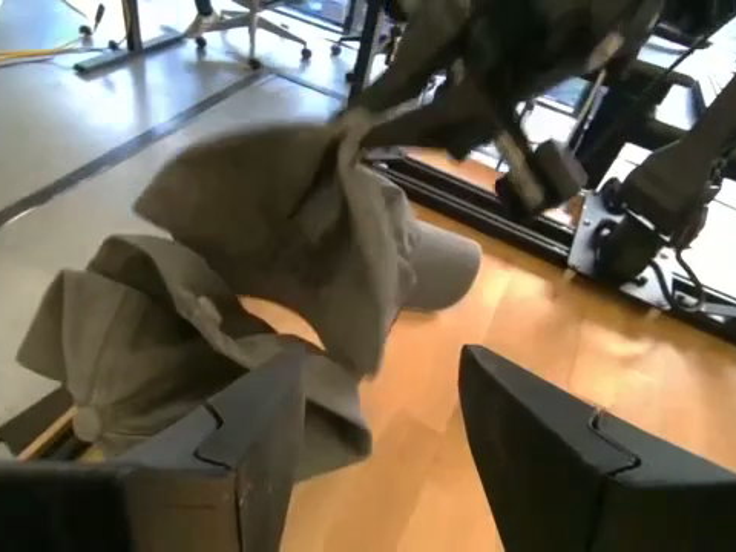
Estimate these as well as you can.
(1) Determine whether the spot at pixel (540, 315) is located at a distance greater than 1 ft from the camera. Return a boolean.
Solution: true
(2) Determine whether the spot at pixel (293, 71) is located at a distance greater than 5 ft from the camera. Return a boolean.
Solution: true
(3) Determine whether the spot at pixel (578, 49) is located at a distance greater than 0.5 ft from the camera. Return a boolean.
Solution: true
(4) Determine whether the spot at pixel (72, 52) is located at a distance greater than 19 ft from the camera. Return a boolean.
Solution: false
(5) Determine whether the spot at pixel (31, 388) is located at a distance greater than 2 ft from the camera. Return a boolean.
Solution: true
